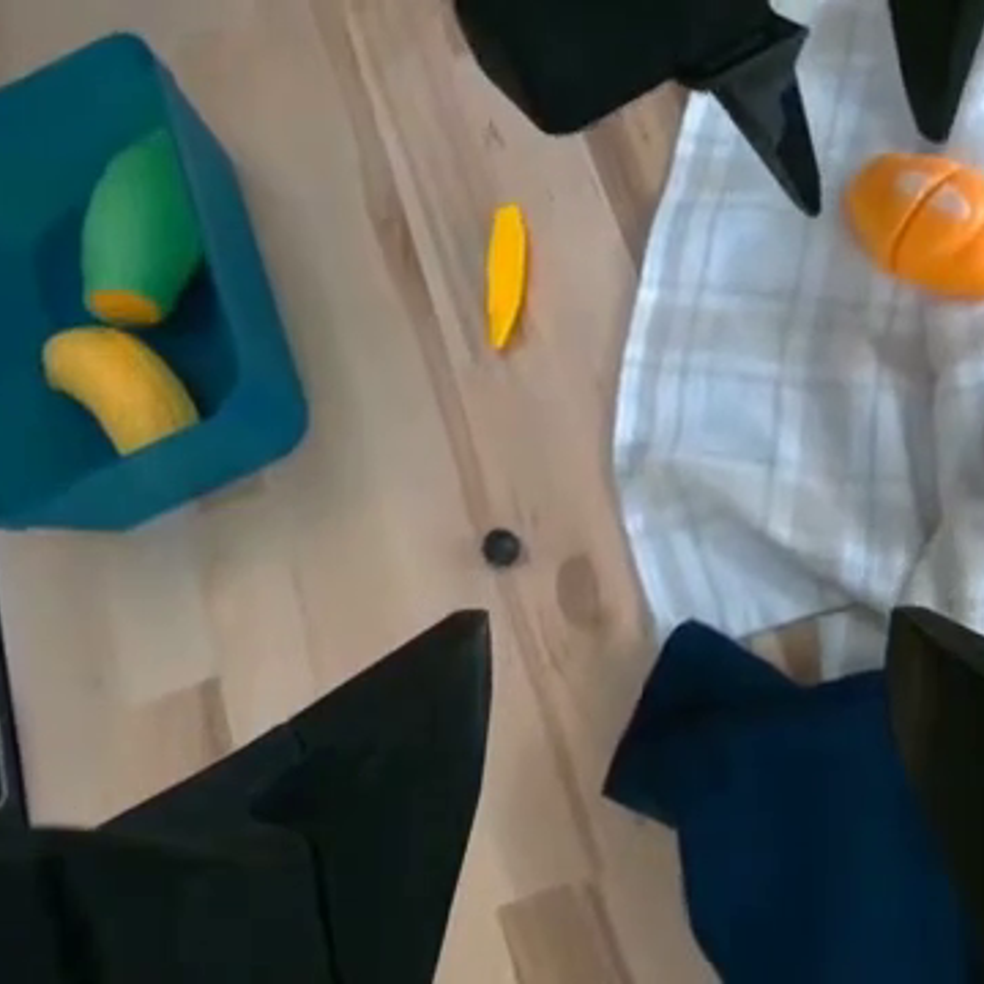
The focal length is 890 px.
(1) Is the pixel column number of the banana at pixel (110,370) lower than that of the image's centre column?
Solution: Yes.
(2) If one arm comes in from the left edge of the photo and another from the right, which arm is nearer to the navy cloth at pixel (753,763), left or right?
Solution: Right.
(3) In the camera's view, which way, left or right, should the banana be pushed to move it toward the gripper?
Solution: Right.
